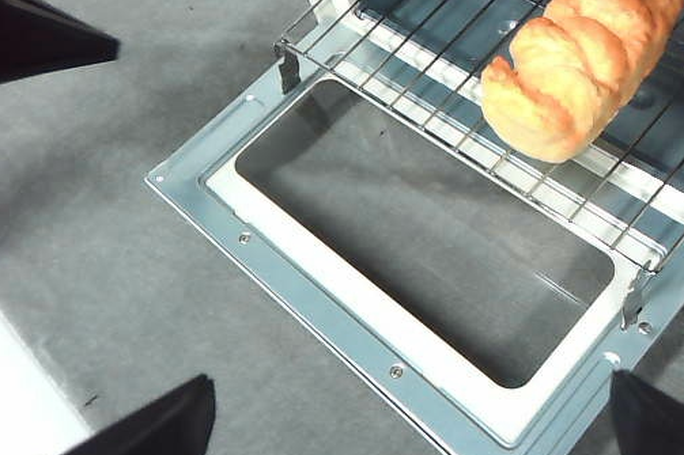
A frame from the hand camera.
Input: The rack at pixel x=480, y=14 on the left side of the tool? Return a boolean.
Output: false
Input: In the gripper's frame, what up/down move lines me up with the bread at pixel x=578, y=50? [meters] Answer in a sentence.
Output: The up/down offset of the bread at pixel x=578, y=50 from the tool axis, in gripper coordinates, is 0.055 meters up.
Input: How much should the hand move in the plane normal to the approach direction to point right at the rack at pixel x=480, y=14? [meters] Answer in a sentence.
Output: The alignment correction needed for the rack at pixel x=480, y=14 in the end effector's frame is 0.048 meters right and 0.067 meters up.
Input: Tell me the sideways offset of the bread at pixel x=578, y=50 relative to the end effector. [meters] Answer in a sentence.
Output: In the left-right direction, the bread at pixel x=578, y=50 is displaced from the claw by 0.070 meters right.
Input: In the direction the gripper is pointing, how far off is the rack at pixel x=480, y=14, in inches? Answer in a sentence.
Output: Only counting the approach direction, the rack at pixel x=480, y=14 is forward of the fingertip plane by 14.1 inches.
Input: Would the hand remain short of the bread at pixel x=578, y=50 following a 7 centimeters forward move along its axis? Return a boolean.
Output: true
